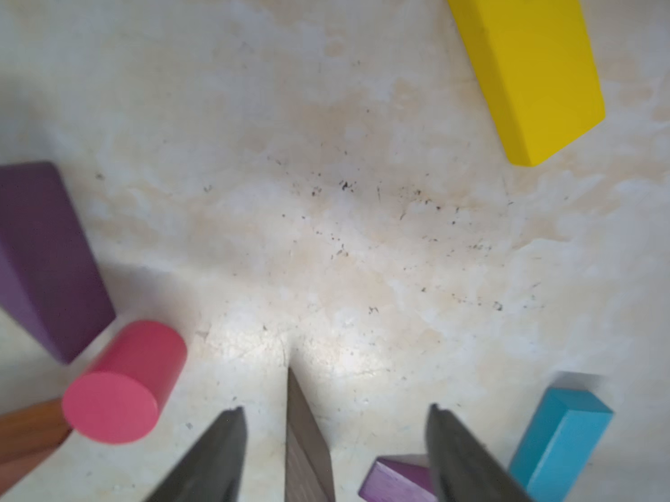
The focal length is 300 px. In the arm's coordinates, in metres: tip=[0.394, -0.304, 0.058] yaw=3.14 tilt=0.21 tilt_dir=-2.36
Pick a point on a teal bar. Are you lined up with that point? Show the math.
Teal bar: pixel (571, 418)
Where the gripper would land: (313, 336)
Error right in the picture ≈ 0.126 m
Error up in the picture ≈ -0.046 m
Picture right, in the arm's axes = (cos(yaw), sin(yaw)) = (cos(3.14), sin(3.14)) = (-1.000, 0.002)
Picture up, in the arm's axes = (-sin(yaw), cos(yaw)) = (-0.002, -1.000)
Move = error right × picture right + error up × picture up = 0.126 × (-1.000, 0.002) + (-0.046) × (-0.002, -1.000) = (-0.126, 0.046) m
New position = tip + move = (0.394, -0.304) + (-0.126, 0.046) = (0.268, -0.258) m
Distance to move = √((-0.126)² + 0.046²) = 0.134 m
Lined up (within 0.02 m)? 0.134 ≥ 0.02, so no
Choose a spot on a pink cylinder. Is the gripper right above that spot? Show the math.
Pink cylinder: pixel (114, 401)
Where the gripper would land: (313, 336)
Error right in the picture ≈ -0.070 m
Error up in the picture ≈ 0.002 m
Picture right, in the arm's axes = (cos(yaw), sin(yaw)) = (cos(3.14), sin(3.14)) = (-1.000, 0.002)
Picture up, in the arm's axes = (-sin(yaw), cos(yaw)) = (-0.002, -1.000)
Move = error right × picture right + error up × picture up = -0.070 × (-1.000, 0.002) + 0.002 × (-0.002, -1.000) = (0.070, -0.002) m
New position = tip + move = (0.394, -0.304) + (0.070, -0.002) = (0.464, -0.306) m
Distance to move = √(0.070² + (-0.002)²) = 0.070 m
Lined up (within 0.02 m)? 0.070 ≥ 0.02, so no
